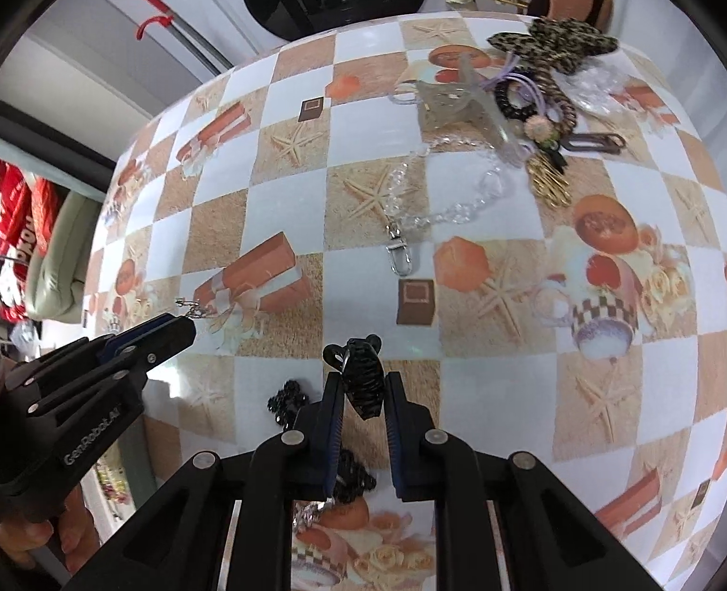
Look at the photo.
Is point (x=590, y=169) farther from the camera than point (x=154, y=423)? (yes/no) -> no
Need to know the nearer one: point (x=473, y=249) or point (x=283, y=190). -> point (x=473, y=249)
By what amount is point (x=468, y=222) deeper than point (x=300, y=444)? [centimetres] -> 8.3 cm
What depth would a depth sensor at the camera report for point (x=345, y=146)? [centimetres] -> 18.8 cm
